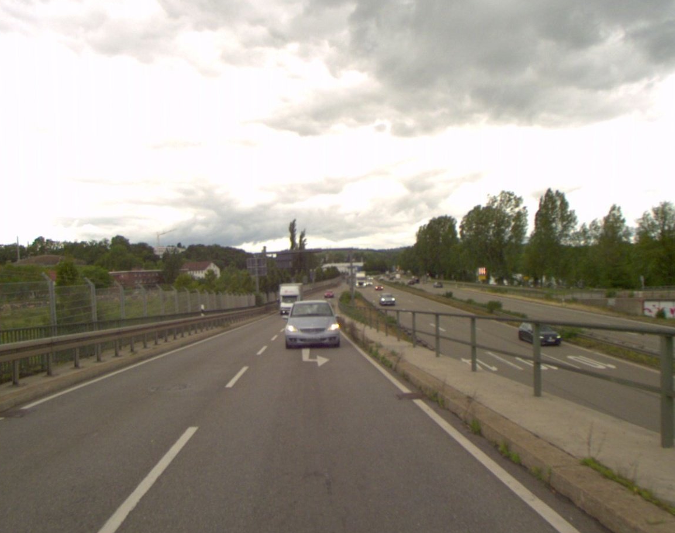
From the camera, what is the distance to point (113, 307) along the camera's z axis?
16.6m

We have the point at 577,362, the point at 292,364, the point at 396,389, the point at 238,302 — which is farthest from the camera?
the point at 238,302

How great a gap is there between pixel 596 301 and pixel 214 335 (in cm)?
5600

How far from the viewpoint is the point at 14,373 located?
9.10m

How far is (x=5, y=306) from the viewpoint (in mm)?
10487

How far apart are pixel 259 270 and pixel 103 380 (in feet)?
169

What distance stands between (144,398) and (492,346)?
33171 millimetres

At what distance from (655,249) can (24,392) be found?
82.5 meters

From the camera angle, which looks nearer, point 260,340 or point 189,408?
point 189,408

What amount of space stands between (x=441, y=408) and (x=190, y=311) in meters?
22.1

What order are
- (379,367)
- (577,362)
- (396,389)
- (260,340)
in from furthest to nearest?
(577,362) > (260,340) > (379,367) > (396,389)

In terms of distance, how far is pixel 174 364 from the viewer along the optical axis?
14.0 metres

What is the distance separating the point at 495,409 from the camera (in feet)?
23.0

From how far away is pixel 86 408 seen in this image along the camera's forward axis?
8373mm

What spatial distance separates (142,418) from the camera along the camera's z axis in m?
7.52

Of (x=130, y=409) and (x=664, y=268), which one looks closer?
(x=130, y=409)

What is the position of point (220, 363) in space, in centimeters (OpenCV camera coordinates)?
(-331, 267, 1422)

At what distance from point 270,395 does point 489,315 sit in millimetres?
52783

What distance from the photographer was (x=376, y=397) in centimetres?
884

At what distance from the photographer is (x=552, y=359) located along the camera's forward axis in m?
33.5

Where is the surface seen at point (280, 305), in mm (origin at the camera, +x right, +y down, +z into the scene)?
(-7667, 5123, 66659)

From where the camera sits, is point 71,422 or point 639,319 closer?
point 71,422

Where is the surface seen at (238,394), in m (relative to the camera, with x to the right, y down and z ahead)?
(-1.82, 2.30, 9.25)
